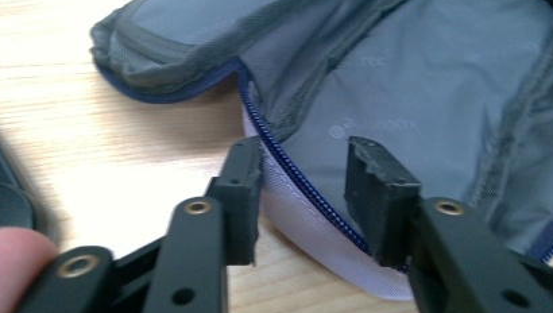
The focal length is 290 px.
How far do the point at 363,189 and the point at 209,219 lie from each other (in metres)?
0.047

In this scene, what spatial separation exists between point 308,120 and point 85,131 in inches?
4.31

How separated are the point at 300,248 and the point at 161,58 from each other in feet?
0.317

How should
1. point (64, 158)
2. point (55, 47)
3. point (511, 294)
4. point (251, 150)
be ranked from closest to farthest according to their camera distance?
point (511, 294) < point (251, 150) < point (64, 158) < point (55, 47)

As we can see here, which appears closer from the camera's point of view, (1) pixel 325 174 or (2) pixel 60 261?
(2) pixel 60 261

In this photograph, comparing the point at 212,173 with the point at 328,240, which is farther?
the point at 212,173

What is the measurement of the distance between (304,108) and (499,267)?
0.108 meters

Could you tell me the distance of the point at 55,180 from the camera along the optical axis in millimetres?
132

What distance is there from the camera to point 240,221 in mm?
73

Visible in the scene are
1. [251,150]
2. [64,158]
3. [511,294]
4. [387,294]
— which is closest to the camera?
[511,294]

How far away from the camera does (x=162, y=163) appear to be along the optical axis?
13.7 cm

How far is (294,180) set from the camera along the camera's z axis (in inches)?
3.72

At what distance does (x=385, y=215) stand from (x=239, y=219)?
0.122 feet

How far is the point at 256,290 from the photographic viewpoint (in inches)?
4.59

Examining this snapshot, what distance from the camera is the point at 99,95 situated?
0.499 feet

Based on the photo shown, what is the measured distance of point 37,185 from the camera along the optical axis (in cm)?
12.9

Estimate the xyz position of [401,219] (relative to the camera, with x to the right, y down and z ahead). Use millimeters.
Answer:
(32, 16, 75)

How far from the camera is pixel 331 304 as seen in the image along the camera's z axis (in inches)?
4.55

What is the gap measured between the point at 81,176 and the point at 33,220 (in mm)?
30

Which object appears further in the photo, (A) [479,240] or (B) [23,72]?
(B) [23,72]

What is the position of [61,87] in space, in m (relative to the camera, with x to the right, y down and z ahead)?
(-0.114, -0.037, 0.153)

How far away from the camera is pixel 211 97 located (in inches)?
6.08

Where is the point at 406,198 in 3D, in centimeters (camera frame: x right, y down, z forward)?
(3.3, 1.1, 7.3)
